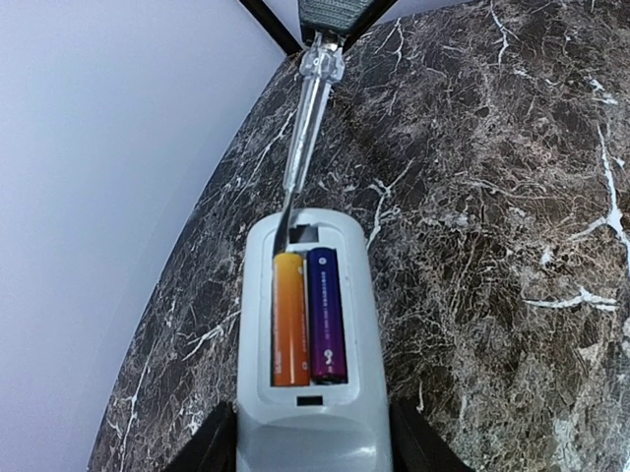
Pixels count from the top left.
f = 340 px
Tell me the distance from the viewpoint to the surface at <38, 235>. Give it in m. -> 0.410 m.
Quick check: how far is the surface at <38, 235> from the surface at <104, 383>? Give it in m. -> Best guess: 0.278 m.
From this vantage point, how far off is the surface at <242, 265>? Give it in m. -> Its depth is about 0.414 m.
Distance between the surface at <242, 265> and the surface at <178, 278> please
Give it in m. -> About 0.147 m apart.
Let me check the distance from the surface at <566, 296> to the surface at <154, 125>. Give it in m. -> 0.628 m
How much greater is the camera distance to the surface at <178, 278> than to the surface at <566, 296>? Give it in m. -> That's about 0.309 m.
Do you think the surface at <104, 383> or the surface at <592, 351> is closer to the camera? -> The nearer one is the surface at <592, 351>.
